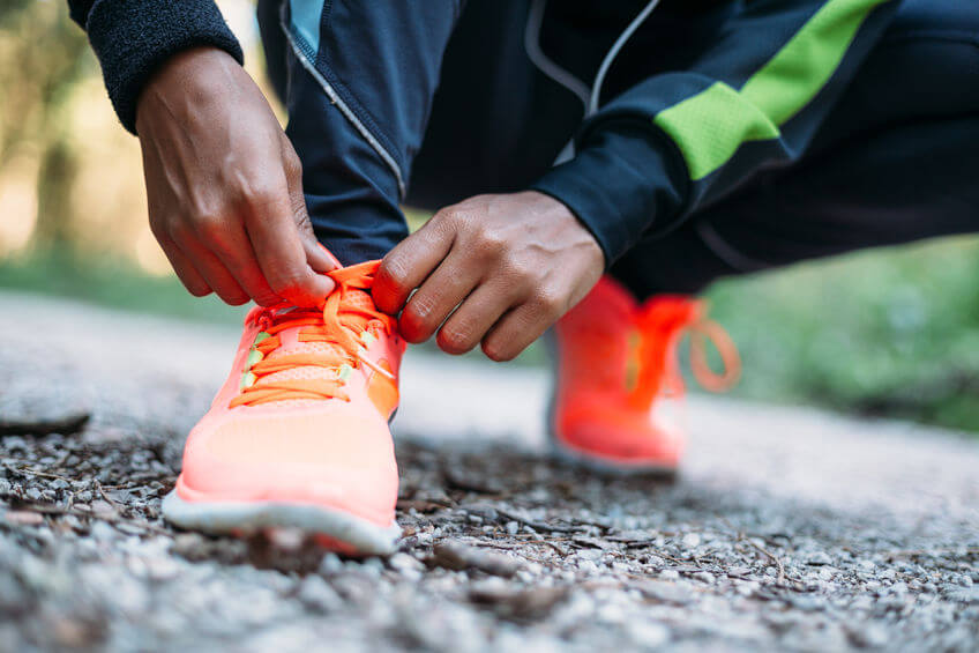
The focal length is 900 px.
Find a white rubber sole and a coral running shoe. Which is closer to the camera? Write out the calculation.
White rubber sole: pixel (281, 518), depth ≈ 35.6 cm
Coral running shoe: pixel (301, 428), depth ≈ 39.7 cm
Compare the depths: 35.6 < 39.7
Closer to the camera: white rubber sole
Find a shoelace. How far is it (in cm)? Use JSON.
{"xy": [314, 328], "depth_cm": 44.3}
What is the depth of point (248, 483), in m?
0.368
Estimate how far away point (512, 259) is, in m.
0.448
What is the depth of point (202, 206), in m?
0.400
